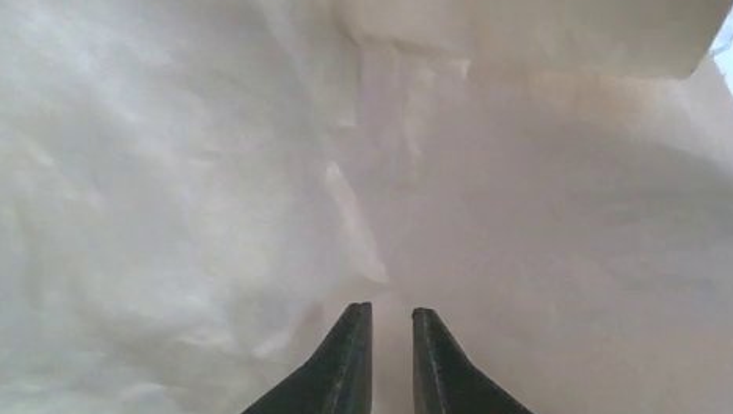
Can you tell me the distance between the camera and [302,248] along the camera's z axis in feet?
0.518

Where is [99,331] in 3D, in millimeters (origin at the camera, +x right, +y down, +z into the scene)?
(-54, 25, 138)

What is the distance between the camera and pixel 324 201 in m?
0.157

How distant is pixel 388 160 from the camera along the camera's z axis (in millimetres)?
161

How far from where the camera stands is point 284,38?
0.456ft

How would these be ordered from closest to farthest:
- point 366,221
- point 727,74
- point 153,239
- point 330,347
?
point 330,347
point 153,239
point 366,221
point 727,74

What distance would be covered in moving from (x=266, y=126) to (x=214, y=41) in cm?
2.1

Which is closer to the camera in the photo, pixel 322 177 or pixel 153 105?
pixel 153 105

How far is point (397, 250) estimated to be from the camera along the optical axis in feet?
0.549

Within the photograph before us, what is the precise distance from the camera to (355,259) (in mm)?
165

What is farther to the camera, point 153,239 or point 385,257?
point 385,257

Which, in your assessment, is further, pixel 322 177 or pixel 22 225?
pixel 322 177

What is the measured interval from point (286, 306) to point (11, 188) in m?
0.064

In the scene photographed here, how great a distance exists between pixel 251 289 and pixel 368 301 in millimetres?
26

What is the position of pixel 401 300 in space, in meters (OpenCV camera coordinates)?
(0.009, 0.024, 0.171)

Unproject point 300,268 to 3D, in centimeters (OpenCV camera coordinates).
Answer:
(-1.5, 1.5, 15.9)

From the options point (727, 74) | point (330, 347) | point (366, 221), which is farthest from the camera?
point (727, 74)

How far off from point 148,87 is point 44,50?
0.018 metres

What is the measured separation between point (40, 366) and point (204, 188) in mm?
47

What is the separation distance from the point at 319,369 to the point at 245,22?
70 millimetres

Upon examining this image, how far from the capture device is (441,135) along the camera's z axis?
0.535 ft

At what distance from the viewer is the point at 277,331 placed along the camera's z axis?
6.32 inches

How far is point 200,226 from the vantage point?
0.470ft
